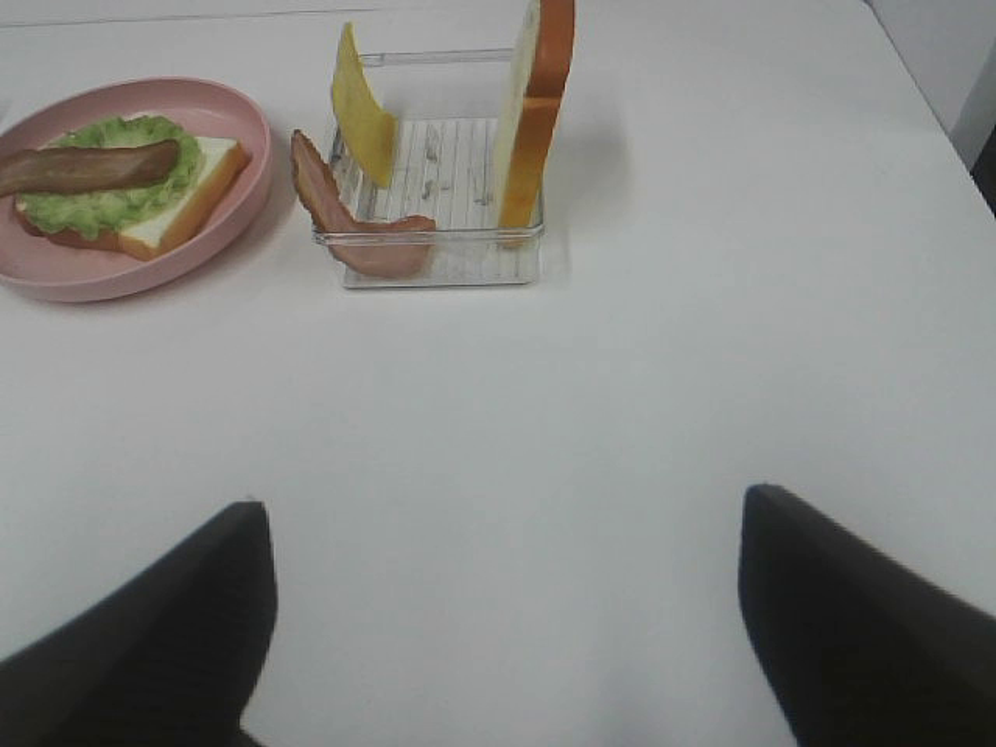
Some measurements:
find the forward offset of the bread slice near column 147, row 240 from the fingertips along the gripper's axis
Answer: That'd be 37.4 centimeters.
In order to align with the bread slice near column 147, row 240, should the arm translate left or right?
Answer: Hmm, left.
